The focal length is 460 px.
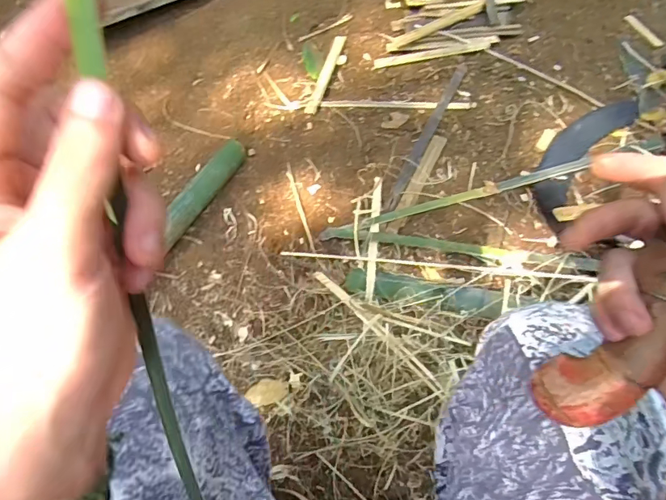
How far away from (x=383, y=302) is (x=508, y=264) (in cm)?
25.0

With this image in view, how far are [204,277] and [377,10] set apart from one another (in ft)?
2.578

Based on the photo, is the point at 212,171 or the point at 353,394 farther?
the point at 212,171

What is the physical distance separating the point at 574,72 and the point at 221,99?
2.758 ft

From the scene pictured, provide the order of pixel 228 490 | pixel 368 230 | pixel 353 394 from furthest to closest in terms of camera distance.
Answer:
pixel 368 230
pixel 353 394
pixel 228 490

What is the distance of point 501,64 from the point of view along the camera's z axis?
109.0cm

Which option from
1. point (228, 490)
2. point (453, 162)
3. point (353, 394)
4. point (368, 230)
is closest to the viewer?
point (228, 490)

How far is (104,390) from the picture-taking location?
160 mm

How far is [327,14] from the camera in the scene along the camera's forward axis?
119.4 centimetres

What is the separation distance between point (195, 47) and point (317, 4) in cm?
34.7

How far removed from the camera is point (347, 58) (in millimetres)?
1111

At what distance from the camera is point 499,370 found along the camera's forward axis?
1.192 ft

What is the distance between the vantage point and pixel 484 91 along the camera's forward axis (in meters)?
1.048

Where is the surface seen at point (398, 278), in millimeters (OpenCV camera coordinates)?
(121, 53, 864)

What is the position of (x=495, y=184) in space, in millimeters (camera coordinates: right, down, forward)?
(330, -135, 971)

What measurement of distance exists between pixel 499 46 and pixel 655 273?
39.96 inches

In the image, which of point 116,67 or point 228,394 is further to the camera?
point 116,67

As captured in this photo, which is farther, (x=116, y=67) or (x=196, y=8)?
(x=196, y=8)

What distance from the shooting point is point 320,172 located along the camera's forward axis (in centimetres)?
97.7

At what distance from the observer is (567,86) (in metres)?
1.126

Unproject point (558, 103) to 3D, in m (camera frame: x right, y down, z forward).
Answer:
(0.509, -0.333, 1.088)

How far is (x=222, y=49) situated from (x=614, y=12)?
1.070 meters

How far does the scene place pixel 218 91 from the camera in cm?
109.1
